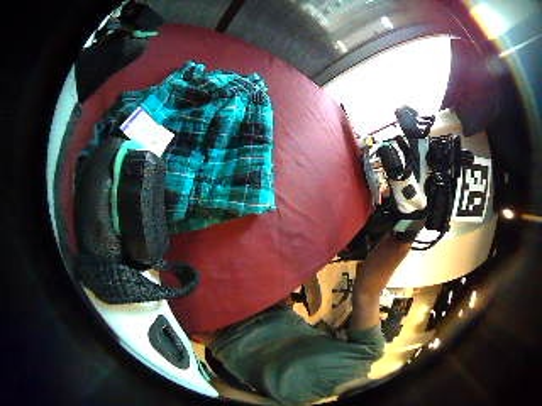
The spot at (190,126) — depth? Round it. roughly 5 inches
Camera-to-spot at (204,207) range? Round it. roughly 6 inches
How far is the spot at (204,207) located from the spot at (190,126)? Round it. roughly 4 inches
